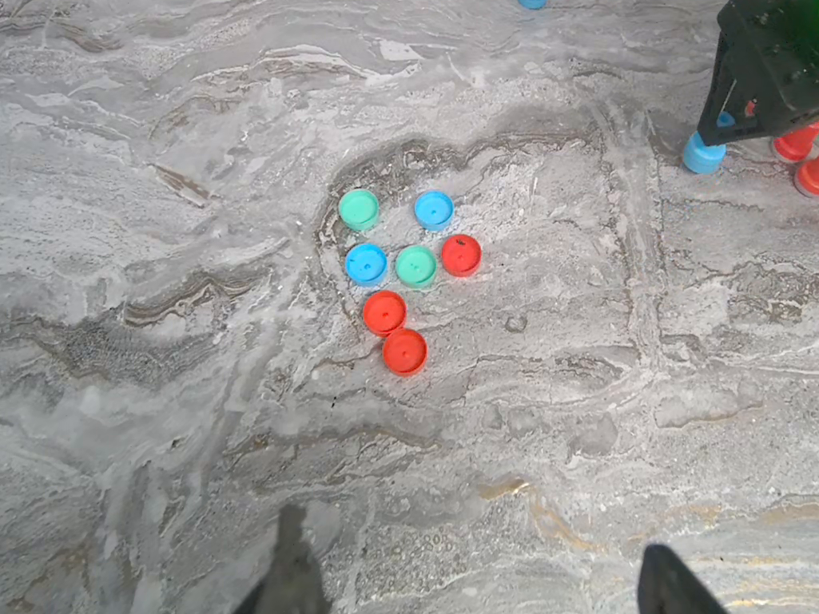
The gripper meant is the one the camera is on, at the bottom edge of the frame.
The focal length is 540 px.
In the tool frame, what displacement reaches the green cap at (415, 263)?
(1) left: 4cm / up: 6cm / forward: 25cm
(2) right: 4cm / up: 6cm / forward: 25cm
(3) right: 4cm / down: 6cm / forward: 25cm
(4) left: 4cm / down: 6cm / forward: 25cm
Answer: 4
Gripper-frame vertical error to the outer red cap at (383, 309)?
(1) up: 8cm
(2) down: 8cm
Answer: 2
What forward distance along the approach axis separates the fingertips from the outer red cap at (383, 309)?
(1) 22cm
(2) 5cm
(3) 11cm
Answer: 1
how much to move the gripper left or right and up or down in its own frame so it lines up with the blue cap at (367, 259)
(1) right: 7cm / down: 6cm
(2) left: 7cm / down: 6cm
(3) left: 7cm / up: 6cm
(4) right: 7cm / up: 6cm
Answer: 2
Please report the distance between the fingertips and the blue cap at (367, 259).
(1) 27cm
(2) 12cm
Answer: 1
